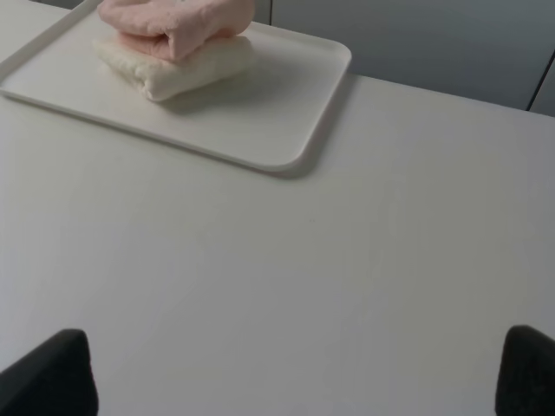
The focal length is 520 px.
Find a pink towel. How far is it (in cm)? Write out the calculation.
Position in the image: (165, 29)
Endpoints: (118, 30), (243, 30)
Size in the image = 243 - 118 = 125 px
Actual size ≈ 14.1 cm
Distance from the camera = focal length × actual size / size in the image = 520 × 14.1 / 125 = 58.7 cm
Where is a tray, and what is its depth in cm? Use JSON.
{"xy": [255, 119], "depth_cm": 58.8}
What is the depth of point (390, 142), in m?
0.574
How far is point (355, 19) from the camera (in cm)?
77.1
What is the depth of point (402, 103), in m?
0.623
